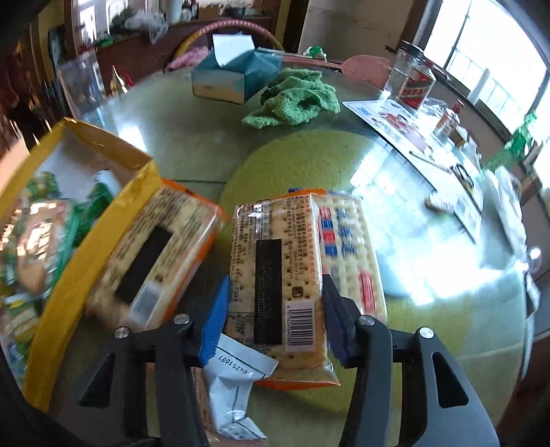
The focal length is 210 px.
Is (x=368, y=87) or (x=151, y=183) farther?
(x=368, y=87)

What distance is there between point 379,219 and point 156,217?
198 mm

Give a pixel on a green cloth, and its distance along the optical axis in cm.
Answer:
(295, 100), 22.0 cm

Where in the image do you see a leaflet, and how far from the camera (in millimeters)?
[395,124], 306 millimeters

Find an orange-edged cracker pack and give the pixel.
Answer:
(275, 240)

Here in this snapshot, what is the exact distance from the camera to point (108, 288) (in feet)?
0.332

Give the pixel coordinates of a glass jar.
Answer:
(412,79)

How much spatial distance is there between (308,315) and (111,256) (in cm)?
13.0

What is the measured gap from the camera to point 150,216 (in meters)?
0.131

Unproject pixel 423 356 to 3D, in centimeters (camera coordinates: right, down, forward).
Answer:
(5.4, 4.6, 5.0)

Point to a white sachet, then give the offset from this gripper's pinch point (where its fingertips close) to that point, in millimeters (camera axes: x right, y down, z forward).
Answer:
(237, 382), offset (-18, 35, -52)

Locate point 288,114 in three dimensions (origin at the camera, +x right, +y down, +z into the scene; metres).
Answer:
(0.018, -0.131, 0.221)

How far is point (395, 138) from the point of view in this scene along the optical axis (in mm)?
276

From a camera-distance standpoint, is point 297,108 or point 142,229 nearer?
point 142,229

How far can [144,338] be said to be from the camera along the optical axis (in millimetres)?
64

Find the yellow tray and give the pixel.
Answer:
[86,261]

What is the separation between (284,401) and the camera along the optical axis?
11.4 cm

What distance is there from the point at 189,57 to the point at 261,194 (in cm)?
45.7

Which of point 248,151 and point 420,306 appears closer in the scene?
point 420,306

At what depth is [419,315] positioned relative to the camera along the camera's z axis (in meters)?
0.152

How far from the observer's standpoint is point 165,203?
0.452 feet

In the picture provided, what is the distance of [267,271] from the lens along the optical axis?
4.42 inches

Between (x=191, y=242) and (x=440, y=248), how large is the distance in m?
0.257
